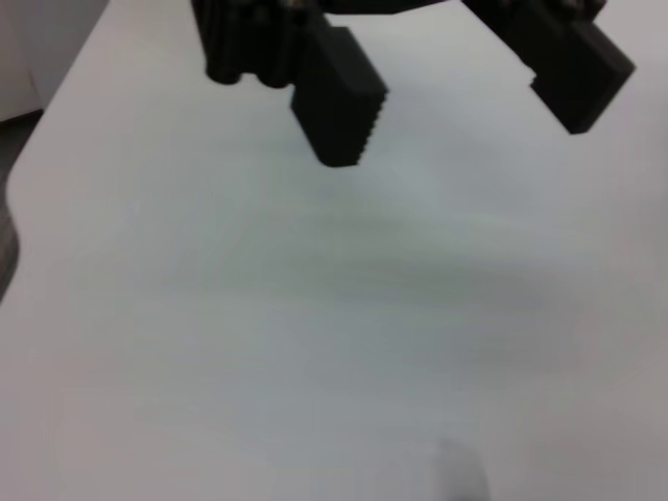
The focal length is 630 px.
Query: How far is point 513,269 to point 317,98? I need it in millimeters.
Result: Somewhere around 159 mm.
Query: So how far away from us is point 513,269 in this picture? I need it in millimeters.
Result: Approximately 274 mm.
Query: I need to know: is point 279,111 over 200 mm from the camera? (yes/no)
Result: Yes.
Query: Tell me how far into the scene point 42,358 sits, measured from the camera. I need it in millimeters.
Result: Close to 232 mm.
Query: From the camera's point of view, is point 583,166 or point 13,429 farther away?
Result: Point 583,166, it's more distant.
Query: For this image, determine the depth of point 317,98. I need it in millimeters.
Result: The depth is 143 mm.
